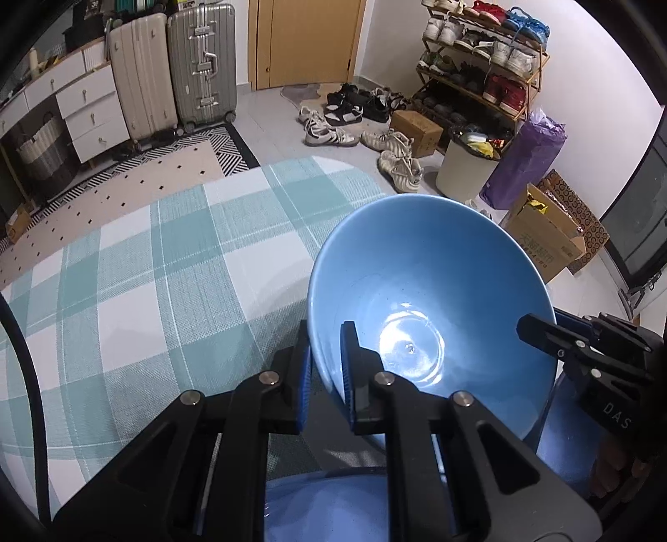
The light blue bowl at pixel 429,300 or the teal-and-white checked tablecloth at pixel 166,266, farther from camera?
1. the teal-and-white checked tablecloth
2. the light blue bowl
1. the teal-and-white checked tablecloth
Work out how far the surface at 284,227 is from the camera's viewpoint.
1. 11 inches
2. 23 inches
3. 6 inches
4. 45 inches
1. 11 inches
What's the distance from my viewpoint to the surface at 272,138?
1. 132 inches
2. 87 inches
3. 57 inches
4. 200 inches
3. 57 inches
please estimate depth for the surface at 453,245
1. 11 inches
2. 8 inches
2. 8 inches
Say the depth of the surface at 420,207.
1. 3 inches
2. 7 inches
2. 7 inches
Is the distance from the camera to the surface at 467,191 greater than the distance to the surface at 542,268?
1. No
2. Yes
2. Yes
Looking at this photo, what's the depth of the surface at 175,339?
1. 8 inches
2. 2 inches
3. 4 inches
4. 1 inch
1. 8 inches
